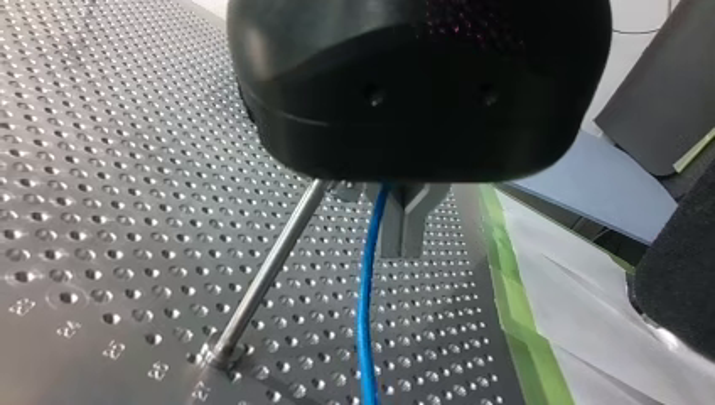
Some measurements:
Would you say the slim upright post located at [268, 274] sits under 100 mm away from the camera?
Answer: No.
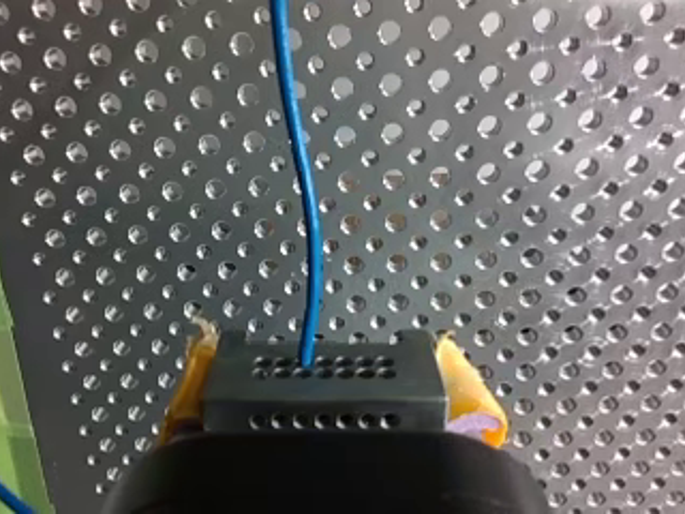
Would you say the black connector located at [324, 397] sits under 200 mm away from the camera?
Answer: Yes.
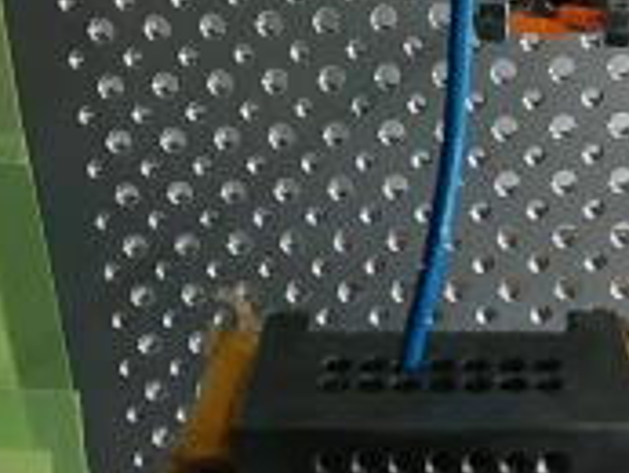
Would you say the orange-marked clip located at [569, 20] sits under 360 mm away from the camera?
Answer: Yes.
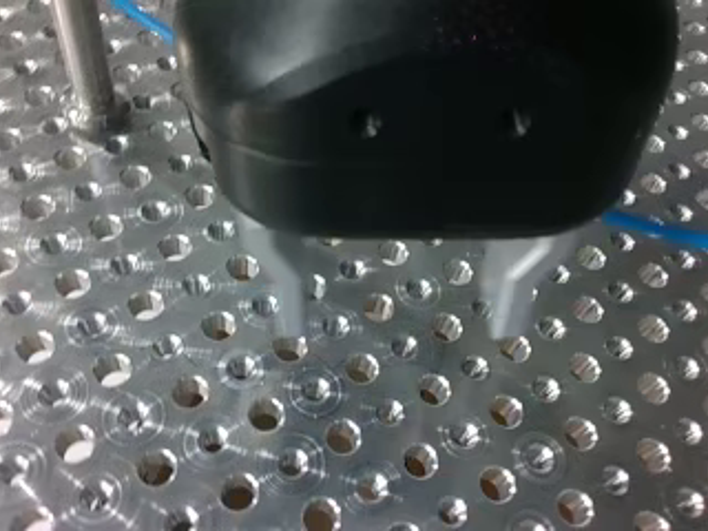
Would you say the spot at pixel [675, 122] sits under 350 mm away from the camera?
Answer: Yes.
